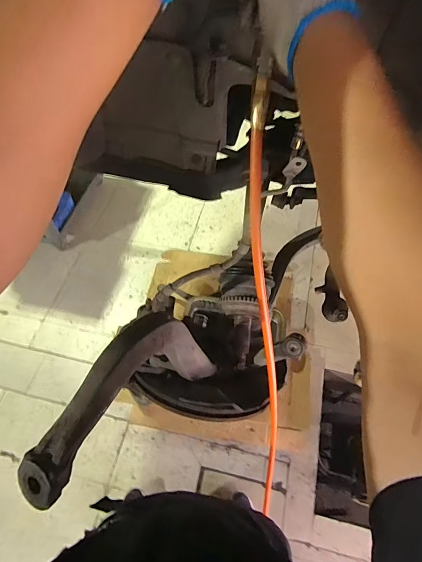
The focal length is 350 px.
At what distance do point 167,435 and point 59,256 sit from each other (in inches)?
41.82

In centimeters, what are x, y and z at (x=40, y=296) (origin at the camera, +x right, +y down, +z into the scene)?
(-85.6, 7.6, 173.5)

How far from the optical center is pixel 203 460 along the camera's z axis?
4.400ft

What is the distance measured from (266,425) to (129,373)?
48.00 inches

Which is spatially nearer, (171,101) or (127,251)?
(171,101)

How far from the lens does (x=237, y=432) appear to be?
139.2 cm

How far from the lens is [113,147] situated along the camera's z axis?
622 mm

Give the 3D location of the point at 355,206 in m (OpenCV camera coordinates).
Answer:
(0.103, -0.053, 0.245)

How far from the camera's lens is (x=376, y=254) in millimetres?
244

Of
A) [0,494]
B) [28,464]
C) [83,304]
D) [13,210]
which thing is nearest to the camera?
[13,210]

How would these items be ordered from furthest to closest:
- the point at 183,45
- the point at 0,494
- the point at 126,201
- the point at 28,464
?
the point at 126,201, the point at 0,494, the point at 183,45, the point at 28,464

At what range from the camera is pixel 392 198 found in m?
0.233

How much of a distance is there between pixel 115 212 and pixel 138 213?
0.432 feet

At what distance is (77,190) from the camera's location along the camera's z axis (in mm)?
1820

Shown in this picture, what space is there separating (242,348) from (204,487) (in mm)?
950

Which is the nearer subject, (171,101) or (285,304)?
(171,101)

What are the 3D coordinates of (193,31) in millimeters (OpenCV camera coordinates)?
(-22, -310, 428)

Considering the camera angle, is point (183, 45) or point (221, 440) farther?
point (221, 440)

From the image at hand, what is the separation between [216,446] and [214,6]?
137.8 cm

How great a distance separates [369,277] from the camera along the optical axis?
25.0 cm

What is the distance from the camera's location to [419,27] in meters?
0.402

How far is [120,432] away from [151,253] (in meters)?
0.883

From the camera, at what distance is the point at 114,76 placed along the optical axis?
7.21 inches
